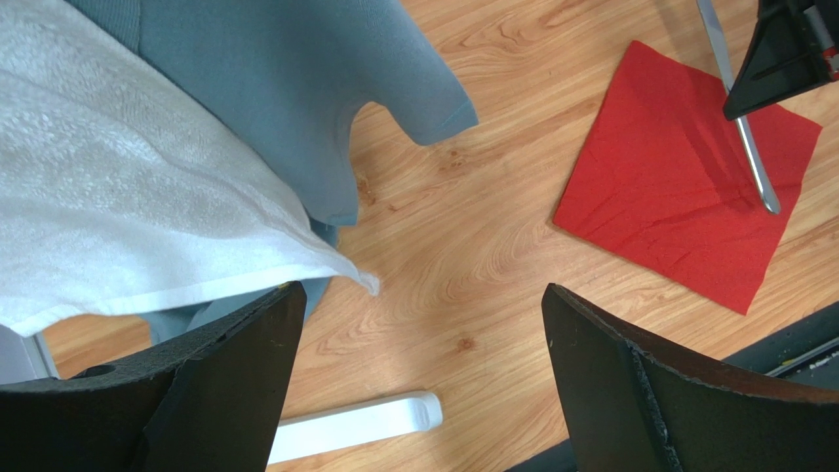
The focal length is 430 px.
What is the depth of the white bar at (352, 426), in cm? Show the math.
Actual size ≈ 3.4 cm
Endpoints: (348, 405), (356, 445)
Apparent size = √((356 - 348)² + (445 - 405)²) = 41 px
Depth = focal length × actual size / apparent size = 430 × 3.4 / 41 = 35.7 cm
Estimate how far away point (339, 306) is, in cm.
39.0
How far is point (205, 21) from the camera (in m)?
0.126
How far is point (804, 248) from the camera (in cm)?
39.7
